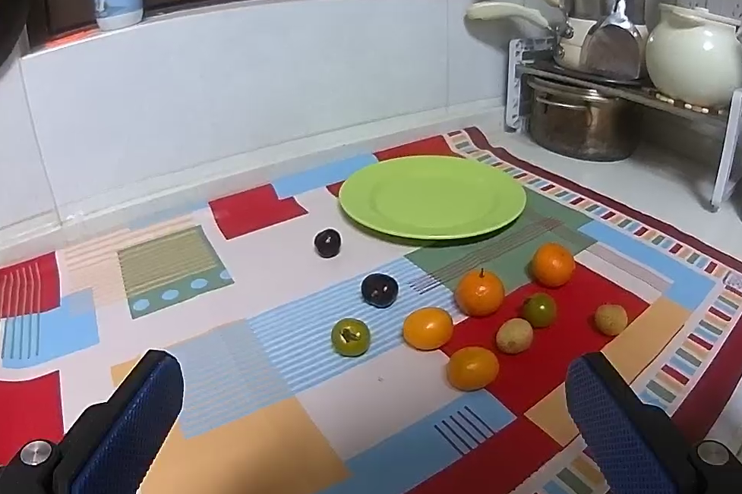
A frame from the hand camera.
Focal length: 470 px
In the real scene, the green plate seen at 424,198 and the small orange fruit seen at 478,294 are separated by 22.0 centimeters, point to point.
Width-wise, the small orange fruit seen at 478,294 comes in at 3.9 centimeters.
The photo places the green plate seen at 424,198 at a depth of 56.5 centimeters.
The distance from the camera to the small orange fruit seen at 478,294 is 36.4 centimeters.
